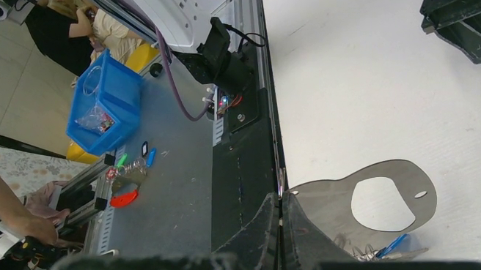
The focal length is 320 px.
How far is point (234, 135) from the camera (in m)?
0.552
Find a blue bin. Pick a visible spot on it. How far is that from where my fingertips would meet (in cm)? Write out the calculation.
Where the fingertips would meet: pixel (281, 200), depth ≈ 14.9 cm
Blue bin: pixel (109, 83), depth ≈ 78.7 cm
Ahead = object depth − fingertip depth = 78.7 − 14.9 = 63.8 cm
Right of the fingertips ≈ -43.6 cm
Down from the fingertips ≈ -21.7 cm
Straight-line distance = √(ahead² + right² + down²) = √(63.8² + (-43.6)² + (-21.7)²) = 80.3 cm
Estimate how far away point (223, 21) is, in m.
0.736
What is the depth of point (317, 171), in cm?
41.8
